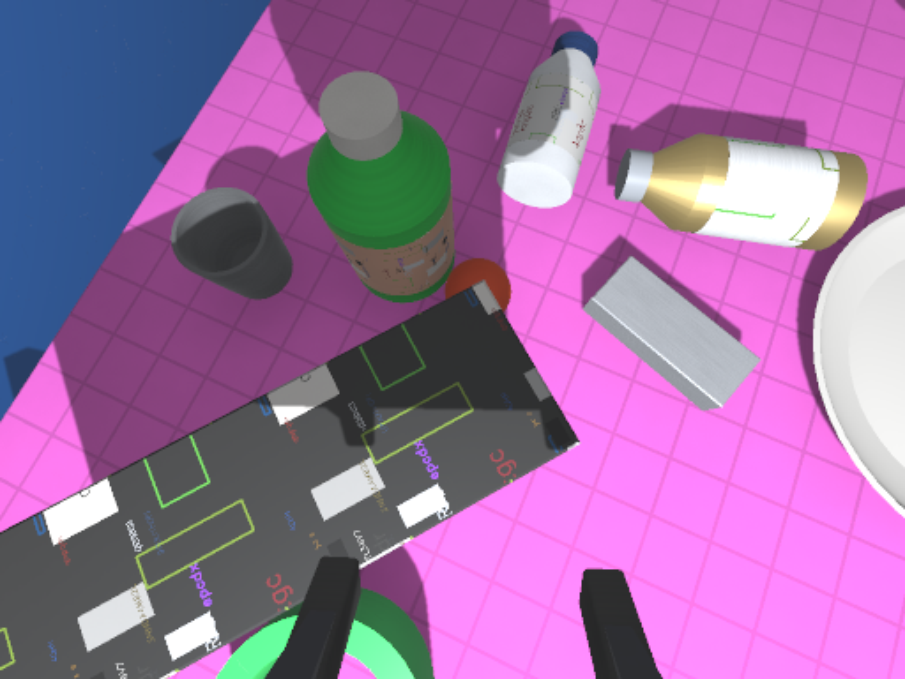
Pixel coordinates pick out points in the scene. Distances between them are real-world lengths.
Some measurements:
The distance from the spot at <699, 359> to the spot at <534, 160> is 14.7 centimetres.
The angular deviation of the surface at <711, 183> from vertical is 60 deg.
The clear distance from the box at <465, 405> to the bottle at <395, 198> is 6.1 centimetres.
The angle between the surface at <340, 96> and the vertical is 90 deg.
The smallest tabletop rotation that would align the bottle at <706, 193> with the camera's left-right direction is 10 deg.
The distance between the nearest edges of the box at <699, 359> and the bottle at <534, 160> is 5.2 centimetres.
